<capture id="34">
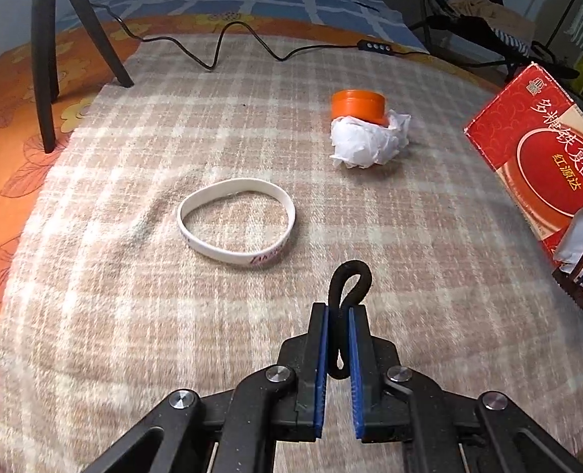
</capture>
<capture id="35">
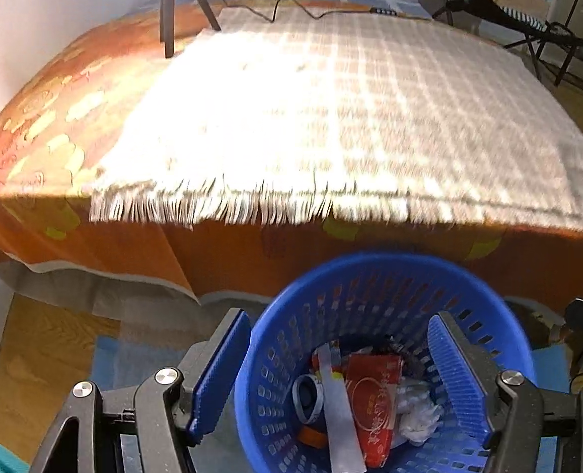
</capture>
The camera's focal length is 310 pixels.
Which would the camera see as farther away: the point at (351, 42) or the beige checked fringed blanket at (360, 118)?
The point at (351, 42)
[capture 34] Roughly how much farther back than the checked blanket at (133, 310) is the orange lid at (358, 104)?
7.2 centimetres
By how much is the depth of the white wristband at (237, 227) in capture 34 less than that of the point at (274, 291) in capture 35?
16.0 centimetres
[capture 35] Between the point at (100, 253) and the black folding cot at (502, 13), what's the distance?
135.6 centimetres
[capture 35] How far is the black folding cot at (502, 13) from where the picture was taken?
71.6 centimetres
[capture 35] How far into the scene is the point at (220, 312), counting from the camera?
49.9 centimetres
